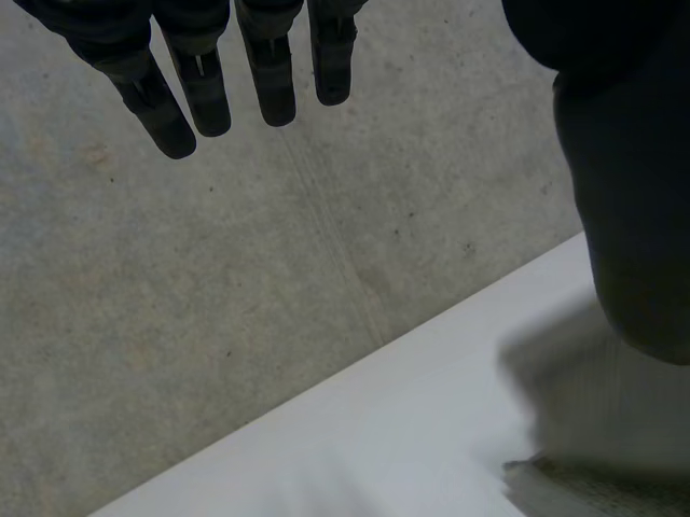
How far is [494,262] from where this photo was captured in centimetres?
73.3

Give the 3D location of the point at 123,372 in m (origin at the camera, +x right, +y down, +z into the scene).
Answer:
(-0.289, 0.143, 0.545)

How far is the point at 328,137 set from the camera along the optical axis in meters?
0.64

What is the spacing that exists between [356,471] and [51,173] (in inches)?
19.88

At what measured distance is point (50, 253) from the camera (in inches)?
20.59

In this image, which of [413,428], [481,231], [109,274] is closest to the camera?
[413,428]

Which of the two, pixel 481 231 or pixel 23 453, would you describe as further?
pixel 481 231

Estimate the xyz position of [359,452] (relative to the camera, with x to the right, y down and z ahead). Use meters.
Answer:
(0.013, 0.186, 0.410)

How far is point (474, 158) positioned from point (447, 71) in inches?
6.06

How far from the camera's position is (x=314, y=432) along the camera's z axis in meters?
0.48

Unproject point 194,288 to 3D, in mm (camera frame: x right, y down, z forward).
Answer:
(-206, 35, 576)

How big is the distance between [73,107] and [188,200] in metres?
0.18

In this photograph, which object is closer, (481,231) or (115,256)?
(115,256)

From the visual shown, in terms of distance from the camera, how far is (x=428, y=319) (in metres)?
0.69

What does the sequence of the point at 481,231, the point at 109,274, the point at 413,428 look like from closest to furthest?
the point at 413,428 → the point at 109,274 → the point at 481,231

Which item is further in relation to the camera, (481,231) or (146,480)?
(481,231)

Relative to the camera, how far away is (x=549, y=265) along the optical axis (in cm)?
69.0

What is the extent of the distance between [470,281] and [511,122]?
0.979ft

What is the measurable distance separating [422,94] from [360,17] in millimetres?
154

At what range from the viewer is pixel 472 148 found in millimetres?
724

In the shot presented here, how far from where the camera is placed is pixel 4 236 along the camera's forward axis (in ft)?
1.67

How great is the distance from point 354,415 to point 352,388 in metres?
0.07

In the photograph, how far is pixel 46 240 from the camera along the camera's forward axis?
0.52 meters
